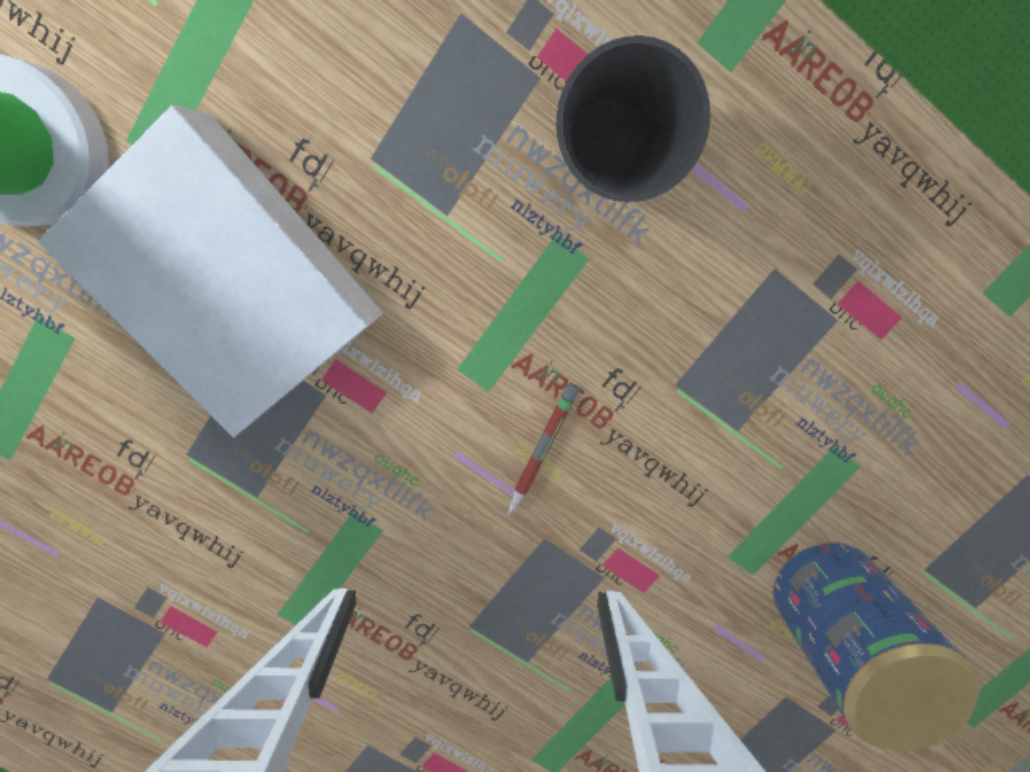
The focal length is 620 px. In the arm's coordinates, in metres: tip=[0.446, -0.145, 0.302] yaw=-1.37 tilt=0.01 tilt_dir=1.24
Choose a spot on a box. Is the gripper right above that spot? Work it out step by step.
Box: pixel (210, 269)
Spot straight below the gripper: (500, 368)
Error right in the picture ≈ -0.159 m
Error up in the picture ≈ 0.068 m
Picture right, in the arm's axes = (cos(yaw), sin(yaw)) = (cos(-1.37), sin(-1.37)) = (0.199, -0.980)
Picture up, in the arm's axes = (-sin(yaw), cos(yaw)) = (0.980, 0.199)
Move = error right · picture right + error up · picture up = -0.159 · (0.199, -0.980) + 0.068 · (0.980, 0.199) = (0.035, 0.169) m
Goal = tip + move = (0.446, -0.145) + (0.035, 0.169) = (0.481, 0.024) m
Length of the move = √(0.035² + 0.169²) = 0.173 m
Lined up (within 0.02 m)? 0.173 ≥ 0.02, so no
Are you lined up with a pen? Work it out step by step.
Pen: pixel (544, 444)
Spot straight below the gripper: (500, 368)
Error right in the picture ≈ 0.029 m
Error up in the picture ≈ -0.049 m
Picture right, in the arm's axes = (cos(yaw), sin(yaw)) = (cos(-1.37), sin(-1.37)) = (0.199, -0.980)
Picture up, in the arm's axes = (-sin(yaw), cos(yaw)) = (0.980, 0.199)
Move = error right · picture right + error up · picture up = 0.029 · (0.199, -0.980) + (-0.049) · (0.980, 0.199) = (-0.042, -0.038) m
Goal = tip + move = (0.446, -0.145) + (-0.042, -0.038) = (0.404, -0.183) m
Length of the move = √((-0.042)² + (-0.038)²) = 0.057 m
Lined up (within 0.02 m)? 0.057 ≥ 0.02, so no
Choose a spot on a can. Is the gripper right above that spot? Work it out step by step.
Can: pixel (874, 648)
Spot straight below the gripper: (500, 368)
Error right in the picture ≈ 0.209 m
Error up in the picture ≈ -0.130 m
Picture right, in the arm's axes = (cos(yaw), sin(yaw)) = (cos(-1.37), sin(-1.37)) = (0.199, -0.980)
Picture up, in the arm's axes = (-sin(yaw), cos(yaw)) = (0.980, 0.199)
Move = error right · picture right + error up · picture up = 0.209 · (0.199, -0.980) + (-0.130) · (0.980, 0.199) = (-0.086, -0.231) m
Goal = tip + move = (0.446, -0.145) + (-0.086, -0.231) = (0.360, -0.376) m
Length of the move = √((-0.086)² + (-0.231)²) = 0.246 m
Lined up (within 0.02 m)? 0.246 ≥ 0.02, so no
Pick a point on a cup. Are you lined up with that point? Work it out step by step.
Cup: pixel (633, 118)
Spot straight below the gripper: (500, 368)
Error right in the picture ≈ 0.074 m
Error up in the picture ≈ 0.150 m
Picture right, in the arm's axes = (cos(yaw), sin(yaw)) = (cos(-1.37), sin(-1.37)) = (0.199, -0.980)
Picture up, in the arm's axes = (-sin(yaw), cos(yaw)) = (0.980, 0.199)
Move = error right · picture right + error up · picture up = 0.074 · (0.199, -0.980) + 0.150 · (0.980, 0.199) = (0.162, -0.043) m
Goal = tip + move = (0.446, -0.145) + (0.162, -0.043) = (0.608, -0.188) m
Length of the move = √(0.162² + (-0.043)²) = 0.168 m
Lined up (within 0.02 m)? 0.168 ≥ 0.02, so no
